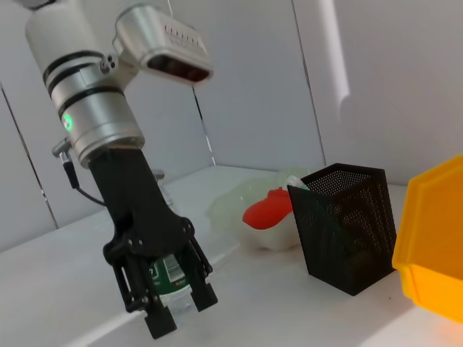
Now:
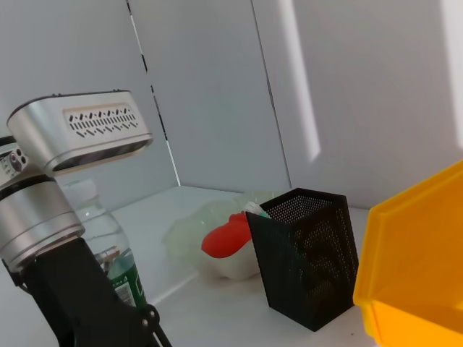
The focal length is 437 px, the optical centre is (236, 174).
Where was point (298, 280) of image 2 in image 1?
[338, 248]
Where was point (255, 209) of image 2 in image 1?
[297, 182]
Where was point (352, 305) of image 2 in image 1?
[391, 270]
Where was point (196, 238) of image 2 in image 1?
[236, 213]
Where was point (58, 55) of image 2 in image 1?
[100, 39]
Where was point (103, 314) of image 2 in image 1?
moved
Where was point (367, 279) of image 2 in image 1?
[405, 245]
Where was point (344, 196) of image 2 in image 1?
[383, 170]
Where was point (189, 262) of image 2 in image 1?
[231, 234]
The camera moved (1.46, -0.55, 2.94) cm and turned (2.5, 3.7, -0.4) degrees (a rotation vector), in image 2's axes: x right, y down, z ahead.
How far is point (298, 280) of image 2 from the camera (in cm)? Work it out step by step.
Same point in image 1: (338, 248)
Lens distortion: small
With the camera's turn undone = (338, 248) rotated by (-2.5, -3.7, 0.4) degrees = (309, 267)
Shift in y = 267 - 280 = -13 px
Pixels from centre = 267 - 174 = 93 px
Depth = (focal length * move down - pixels from centre * move ahead) / shift = (437 * (-0.55) - 93 * 2.94) / (-13) = (-240.35 - 273.42) / (-13) = -513.77 / (-13) = 39.5 cm
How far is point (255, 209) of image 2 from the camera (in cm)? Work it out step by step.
Same point in image 1: (297, 182)
Lens distortion: small
With the camera's turn undone = (297, 182) rotated by (-2.5, -3.7, 0.4) degrees = (268, 201)
Shift in x = 268 - 255 = 13 px
Pixels from centre = 268 - 236 = 32 px
Depth = (focal length * move right - pixels from centre * move ahead) / shift = (437 * 1.46 - 32 * 2.94) / 13 = (638.02 - 94.08) / 13 = 543.94 / 13 = 41.8 cm
